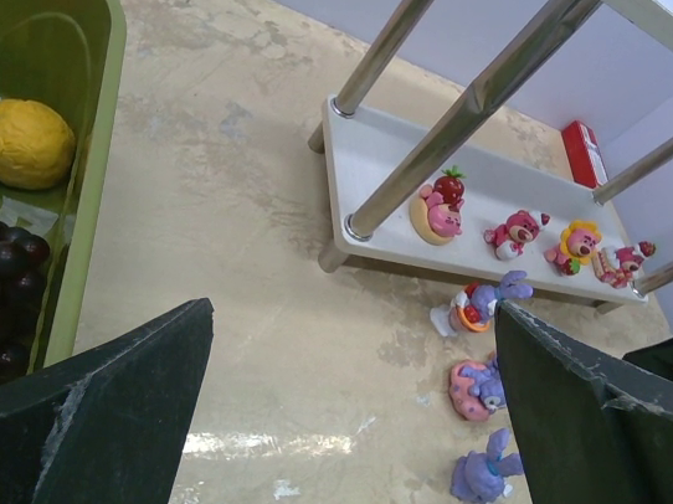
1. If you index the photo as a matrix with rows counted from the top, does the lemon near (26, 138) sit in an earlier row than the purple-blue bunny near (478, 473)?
Yes.
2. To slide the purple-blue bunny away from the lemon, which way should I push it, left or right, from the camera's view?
Right.
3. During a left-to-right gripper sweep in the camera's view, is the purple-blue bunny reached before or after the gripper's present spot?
After.
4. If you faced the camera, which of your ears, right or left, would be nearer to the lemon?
Right.
